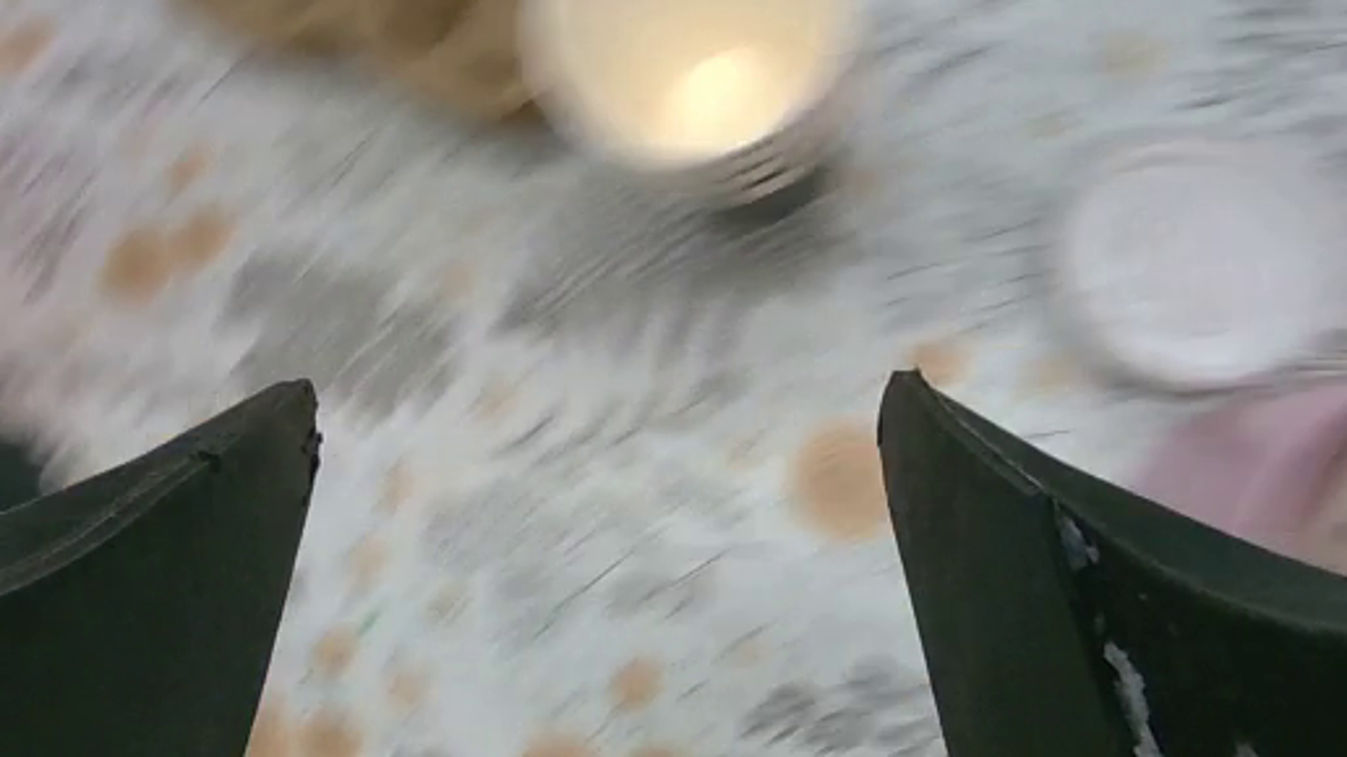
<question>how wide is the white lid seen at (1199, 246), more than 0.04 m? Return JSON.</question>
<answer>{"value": true}</answer>
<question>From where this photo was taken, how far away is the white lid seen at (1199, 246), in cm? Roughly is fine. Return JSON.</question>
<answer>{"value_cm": 35}</answer>
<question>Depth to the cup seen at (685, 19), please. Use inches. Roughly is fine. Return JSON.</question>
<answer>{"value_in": 11}</answer>
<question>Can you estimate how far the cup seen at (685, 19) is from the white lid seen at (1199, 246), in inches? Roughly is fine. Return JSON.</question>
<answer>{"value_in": 8}</answer>
